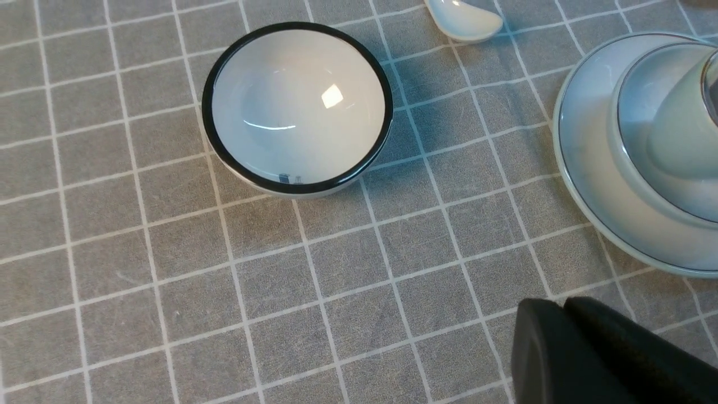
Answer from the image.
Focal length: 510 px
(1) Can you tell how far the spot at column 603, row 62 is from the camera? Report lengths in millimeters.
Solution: 369mm
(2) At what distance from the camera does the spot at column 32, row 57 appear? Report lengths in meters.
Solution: 0.356m
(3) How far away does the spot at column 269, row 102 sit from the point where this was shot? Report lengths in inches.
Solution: 12.9in
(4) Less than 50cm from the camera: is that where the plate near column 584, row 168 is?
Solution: yes
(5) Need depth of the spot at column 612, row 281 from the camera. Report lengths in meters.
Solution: 0.337m
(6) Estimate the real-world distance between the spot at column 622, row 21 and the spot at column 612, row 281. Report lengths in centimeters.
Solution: 20.8cm
